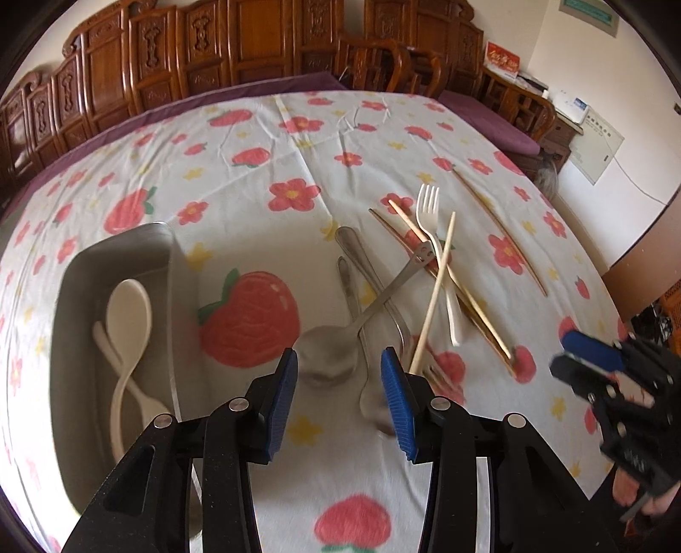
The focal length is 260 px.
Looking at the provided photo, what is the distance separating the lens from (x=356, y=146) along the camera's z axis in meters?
0.317

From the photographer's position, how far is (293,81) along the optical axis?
0.756 metres

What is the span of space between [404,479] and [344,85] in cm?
110.7

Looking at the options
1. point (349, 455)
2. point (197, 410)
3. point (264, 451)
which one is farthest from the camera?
point (349, 455)

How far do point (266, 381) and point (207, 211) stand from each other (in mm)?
212

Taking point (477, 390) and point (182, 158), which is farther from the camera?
point (182, 158)

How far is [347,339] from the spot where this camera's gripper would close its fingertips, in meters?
0.052

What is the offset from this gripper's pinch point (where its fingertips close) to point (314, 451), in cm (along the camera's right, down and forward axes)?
(-1.6, 6.7, 1.2)

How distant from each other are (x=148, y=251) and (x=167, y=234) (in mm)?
34

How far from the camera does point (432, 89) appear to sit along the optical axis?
1.821 feet

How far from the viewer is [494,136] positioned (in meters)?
0.683

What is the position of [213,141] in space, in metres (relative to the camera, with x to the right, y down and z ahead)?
(-0.188, -0.220, 0.308)

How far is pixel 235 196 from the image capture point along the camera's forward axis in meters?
0.248

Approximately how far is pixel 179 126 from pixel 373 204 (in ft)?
1.306

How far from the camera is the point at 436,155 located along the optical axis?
0.335 metres

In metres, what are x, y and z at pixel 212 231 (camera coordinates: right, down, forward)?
(-0.120, -0.054, 0.221)

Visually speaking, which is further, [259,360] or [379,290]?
[379,290]

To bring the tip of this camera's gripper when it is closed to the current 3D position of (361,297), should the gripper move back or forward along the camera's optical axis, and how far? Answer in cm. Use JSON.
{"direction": "forward", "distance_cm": 7.1}

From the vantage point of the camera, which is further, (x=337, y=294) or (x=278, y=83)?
(x=278, y=83)

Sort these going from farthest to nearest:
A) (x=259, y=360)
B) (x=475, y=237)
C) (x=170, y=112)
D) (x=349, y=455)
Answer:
(x=170, y=112) > (x=475, y=237) > (x=259, y=360) > (x=349, y=455)

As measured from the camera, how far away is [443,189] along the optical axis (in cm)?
28.9

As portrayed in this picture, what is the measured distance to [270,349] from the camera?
6.86 inches

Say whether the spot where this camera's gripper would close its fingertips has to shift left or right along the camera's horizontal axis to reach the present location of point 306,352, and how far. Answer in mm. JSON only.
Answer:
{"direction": "left", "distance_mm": 23}

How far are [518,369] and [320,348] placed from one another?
17.0 centimetres

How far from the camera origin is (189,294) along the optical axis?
16.6 cm

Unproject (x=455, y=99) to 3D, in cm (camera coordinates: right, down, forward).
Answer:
(49.7, -82.1, 83.0)

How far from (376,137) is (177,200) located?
0.941 feet
